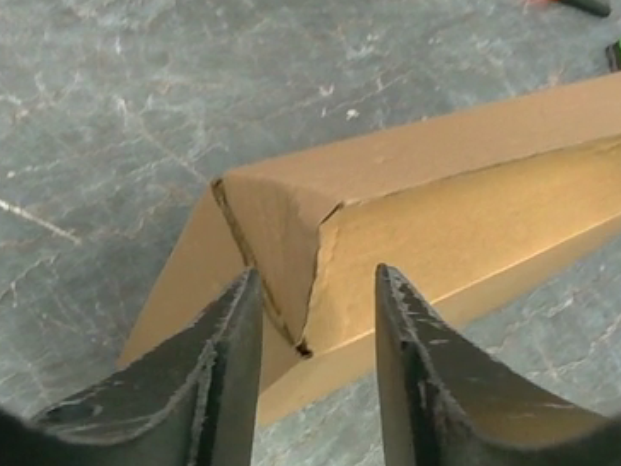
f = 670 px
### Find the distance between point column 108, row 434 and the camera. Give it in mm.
It's about 65 mm away.

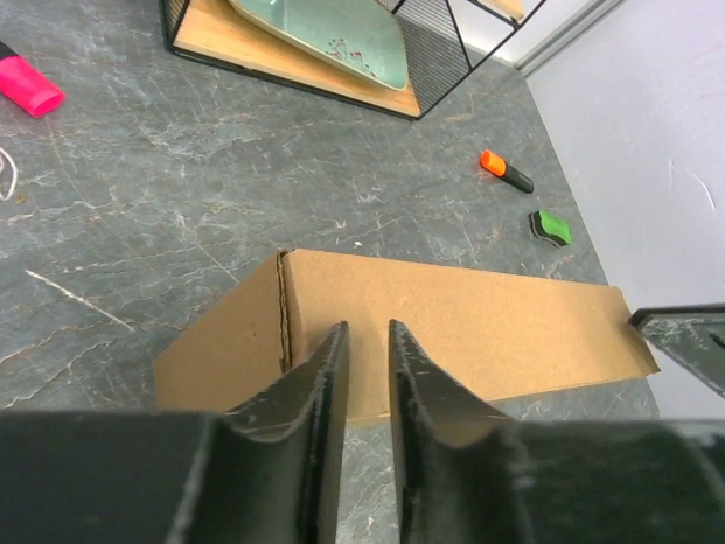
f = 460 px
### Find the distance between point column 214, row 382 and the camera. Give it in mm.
It's about 202 mm away.

